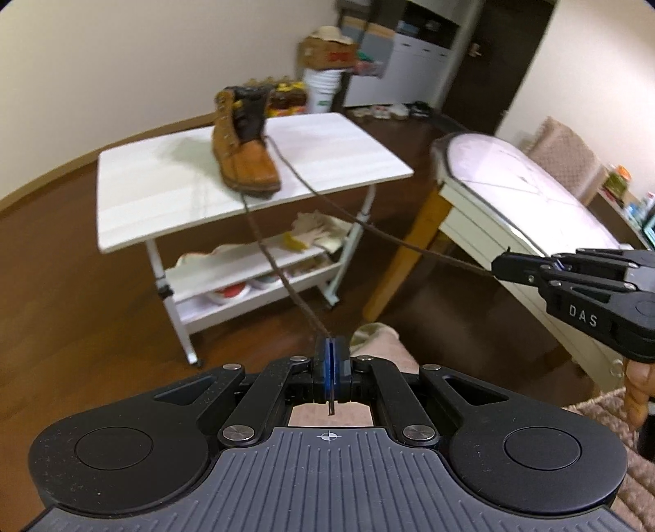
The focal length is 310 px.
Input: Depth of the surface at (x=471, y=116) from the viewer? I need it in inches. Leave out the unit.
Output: 115.7
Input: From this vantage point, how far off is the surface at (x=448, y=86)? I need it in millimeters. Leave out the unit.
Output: 2966
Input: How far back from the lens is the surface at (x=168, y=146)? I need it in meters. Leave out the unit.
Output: 0.650
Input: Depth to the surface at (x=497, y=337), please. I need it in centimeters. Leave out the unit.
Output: 136.2
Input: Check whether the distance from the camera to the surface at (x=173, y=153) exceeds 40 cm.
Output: yes
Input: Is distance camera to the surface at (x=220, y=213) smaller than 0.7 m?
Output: yes
